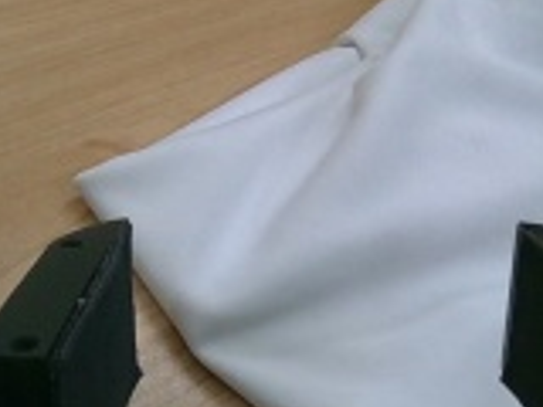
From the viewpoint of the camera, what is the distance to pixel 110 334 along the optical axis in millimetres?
86

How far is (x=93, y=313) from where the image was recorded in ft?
0.260

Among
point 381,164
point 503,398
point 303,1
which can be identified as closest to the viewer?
point 503,398

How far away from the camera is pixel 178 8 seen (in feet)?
0.578

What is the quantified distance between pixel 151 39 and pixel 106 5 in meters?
0.013

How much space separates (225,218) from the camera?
0.418 ft

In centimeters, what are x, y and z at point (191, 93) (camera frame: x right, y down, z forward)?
(-1.8, -2.4, 16.3)

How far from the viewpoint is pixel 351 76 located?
170 millimetres

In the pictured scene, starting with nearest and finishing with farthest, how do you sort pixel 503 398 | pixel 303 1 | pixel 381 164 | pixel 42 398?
1. pixel 42 398
2. pixel 503 398
3. pixel 381 164
4. pixel 303 1

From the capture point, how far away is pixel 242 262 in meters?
0.118

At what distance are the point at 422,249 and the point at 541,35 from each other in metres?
0.073

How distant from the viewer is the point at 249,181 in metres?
0.137

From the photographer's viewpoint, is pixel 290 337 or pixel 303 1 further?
pixel 303 1

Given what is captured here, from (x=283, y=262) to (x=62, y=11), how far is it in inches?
3.34

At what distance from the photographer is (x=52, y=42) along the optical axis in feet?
0.517

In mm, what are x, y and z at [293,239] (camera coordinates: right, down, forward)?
(4, 6, 120)

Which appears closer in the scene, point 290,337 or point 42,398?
point 42,398

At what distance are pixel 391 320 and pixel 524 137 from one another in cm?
5.6

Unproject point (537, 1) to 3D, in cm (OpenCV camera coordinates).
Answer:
(6.2, -4.7, 17.5)

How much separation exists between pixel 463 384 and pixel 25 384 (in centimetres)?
7.2

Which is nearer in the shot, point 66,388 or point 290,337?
point 66,388

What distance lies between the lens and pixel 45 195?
136mm
